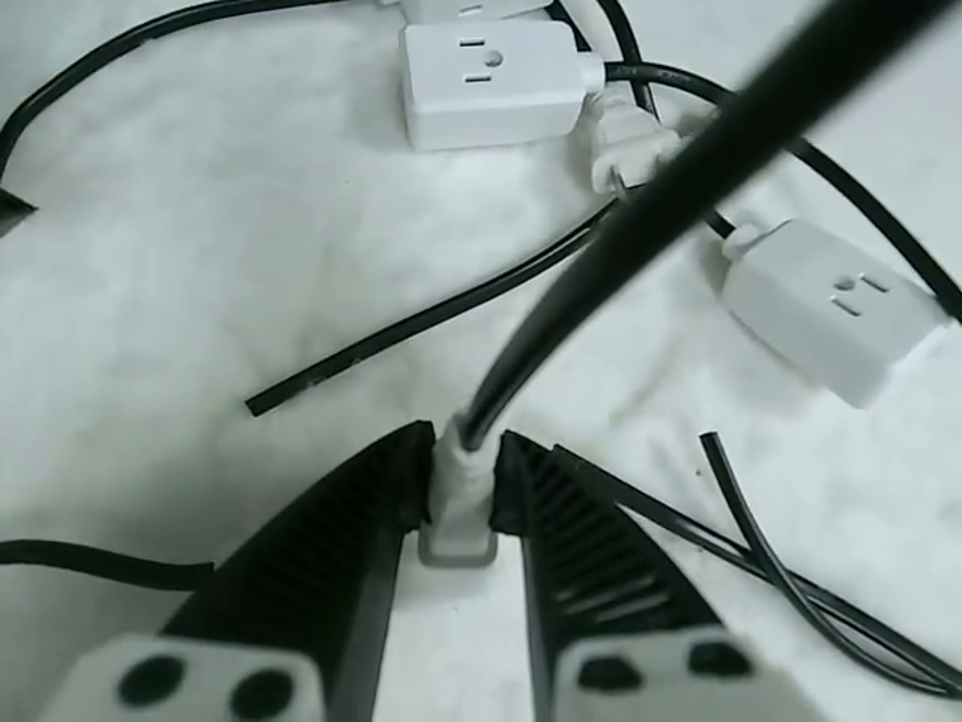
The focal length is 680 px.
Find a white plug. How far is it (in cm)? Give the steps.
Location: (839, 315)
Opposite edges: (746, 251), (908, 361)
Size in the image = sqrt((908 - 746)**2 + (361 - 251)**2) = 196 px
True size ~ 4.7 cm
Distance = focal length * true size / size in the image = 680 * 4.7 / 196 = 16.3 cm
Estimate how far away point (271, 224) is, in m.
0.18
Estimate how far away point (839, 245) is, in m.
0.18
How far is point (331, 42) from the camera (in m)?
0.20
